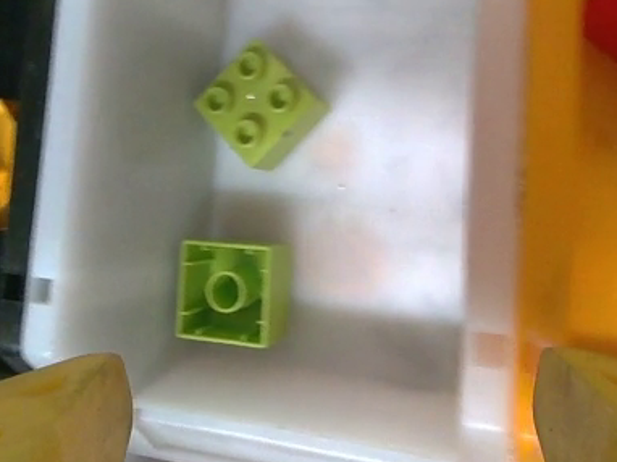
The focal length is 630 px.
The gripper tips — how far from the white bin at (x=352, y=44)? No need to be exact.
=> 15 centimetres
